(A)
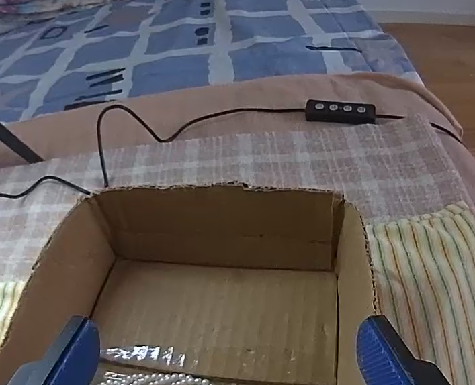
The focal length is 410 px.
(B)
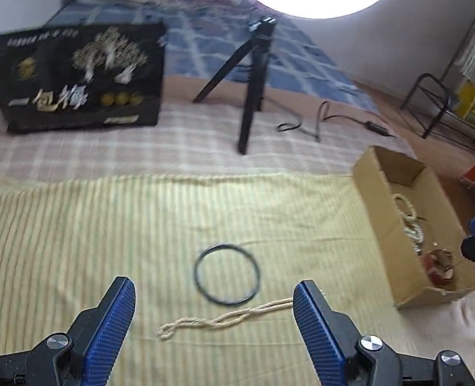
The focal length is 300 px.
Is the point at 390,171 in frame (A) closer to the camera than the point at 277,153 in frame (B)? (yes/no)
yes
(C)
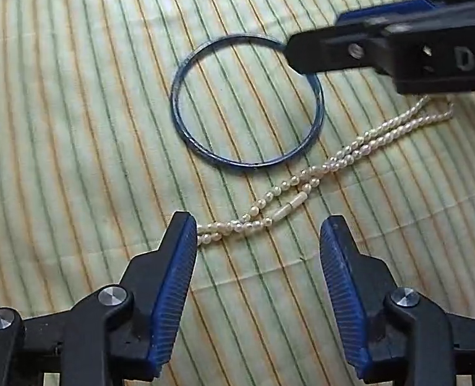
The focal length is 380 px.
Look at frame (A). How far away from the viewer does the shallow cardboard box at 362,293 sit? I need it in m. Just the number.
0.19
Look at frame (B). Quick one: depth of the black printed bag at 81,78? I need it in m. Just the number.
0.33
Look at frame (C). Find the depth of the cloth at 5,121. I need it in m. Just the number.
0.15
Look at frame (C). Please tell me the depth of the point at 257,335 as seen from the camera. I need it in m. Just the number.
0.14
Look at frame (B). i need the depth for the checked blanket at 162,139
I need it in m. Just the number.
0.40
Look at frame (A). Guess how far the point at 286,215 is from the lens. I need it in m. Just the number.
0.24
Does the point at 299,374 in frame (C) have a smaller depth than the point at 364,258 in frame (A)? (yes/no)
yes
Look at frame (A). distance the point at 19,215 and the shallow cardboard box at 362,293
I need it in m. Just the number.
0.31
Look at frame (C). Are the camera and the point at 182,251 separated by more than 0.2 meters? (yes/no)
no
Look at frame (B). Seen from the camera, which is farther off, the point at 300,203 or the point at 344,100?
point at 344,100
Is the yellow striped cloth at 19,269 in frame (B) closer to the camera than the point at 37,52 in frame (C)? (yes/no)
no
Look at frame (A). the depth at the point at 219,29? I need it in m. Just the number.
0.67
